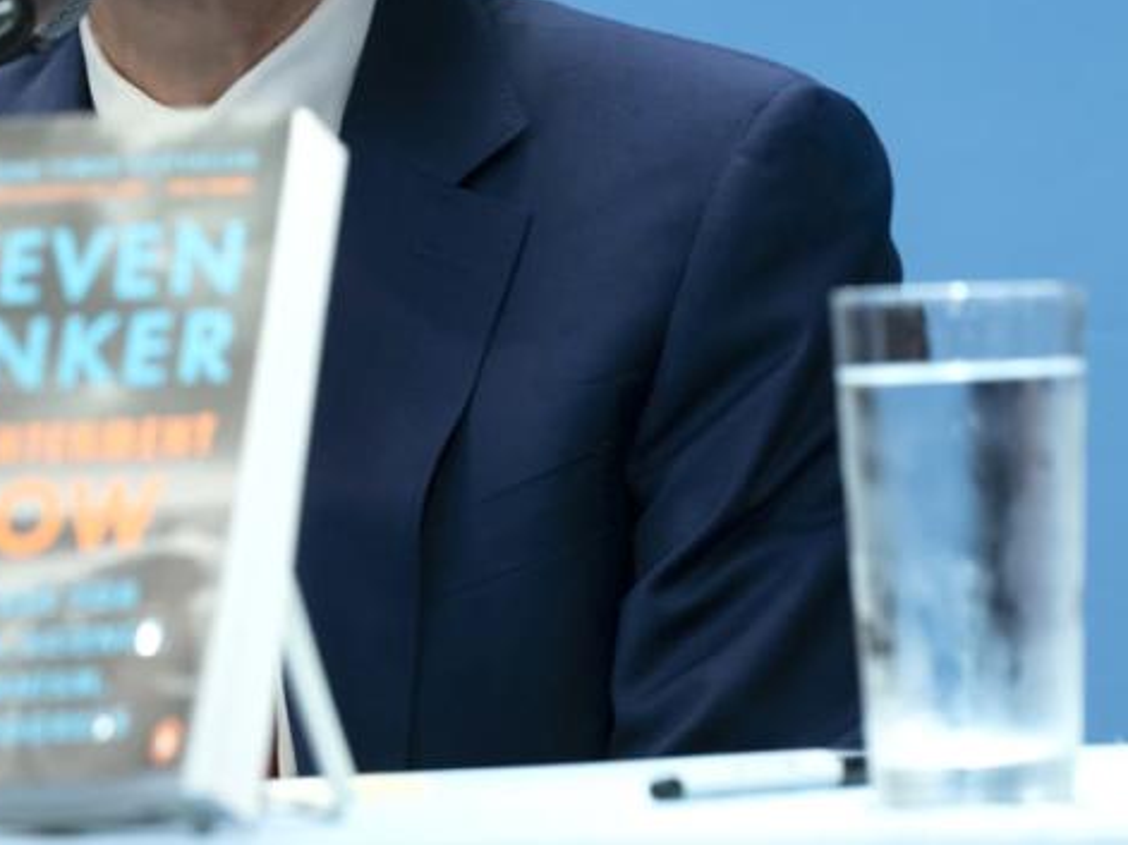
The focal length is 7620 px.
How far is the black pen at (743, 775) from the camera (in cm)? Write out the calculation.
Edges: (647, 784), (866, 767)
Physical size across the line of sight ≈ 6.7 cm
Apparent size = √((866 - 647)² + (784 - 767)²) = 220 px
Distance from the camera = focal length × physical size / apparent size = 7620 × 6.7 / 220 = 232.1 cm
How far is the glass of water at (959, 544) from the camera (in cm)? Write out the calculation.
Edges: (959, 281), (975, 803)
Physical size across the line of sight ≈ 15.2 cm
Apparent size = √((975 - 959)² + (803 - 281)²) = 522 px
Distance from the camera = focal length × physical size / apparent size = 7620 × 15.2 / 522 = 221.9 cm
